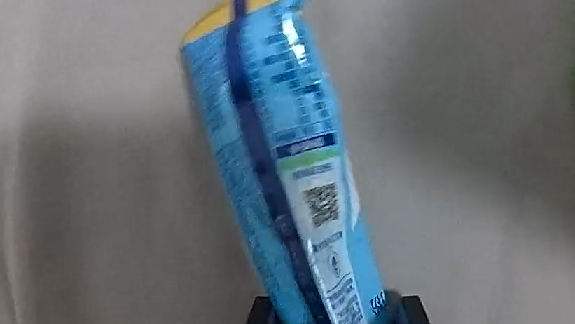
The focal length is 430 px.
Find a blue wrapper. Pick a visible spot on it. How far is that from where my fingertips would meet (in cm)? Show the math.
Where the fingertips would meet: at (333, 307), depth ~ 13.1 cm
Blue wrapper: at (254, 67), depth ~ 9.4 cm
Forward = object depth - fingertip depth = 9.4 - 13.1 = -3.7 cm
Right of the fingertips ~ -1.8 cm
Down from the fingertips ~ -6.4 cm
Distance = sqrt(forward**2 + right**2 + down**2) = sqrt((-3.7)**2 + (-1.8)**2 + (-6.4)**2) = 7.6 cm
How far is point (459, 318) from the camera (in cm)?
11.5
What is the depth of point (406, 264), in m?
0.114
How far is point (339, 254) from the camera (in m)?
0.100
